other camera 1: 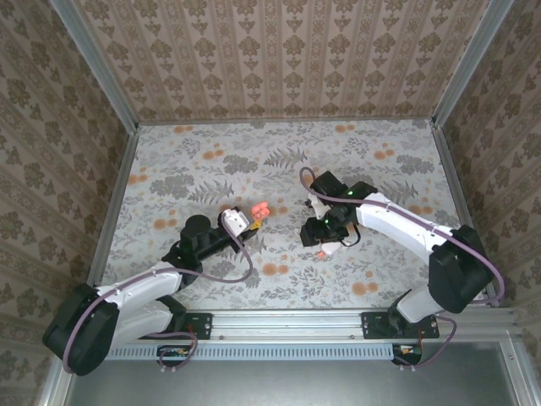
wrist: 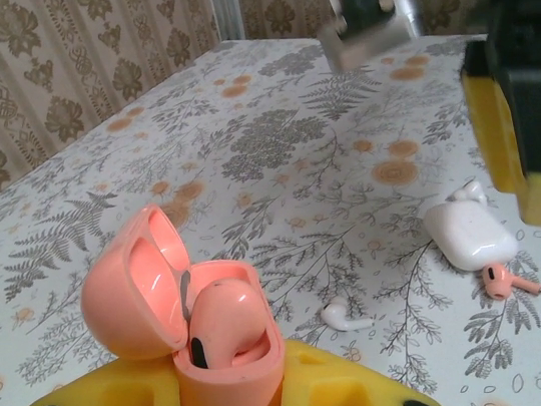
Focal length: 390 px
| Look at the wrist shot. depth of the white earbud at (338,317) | 10 inches |
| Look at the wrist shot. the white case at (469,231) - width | 2 inches |
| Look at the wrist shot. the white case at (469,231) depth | 10 inches |
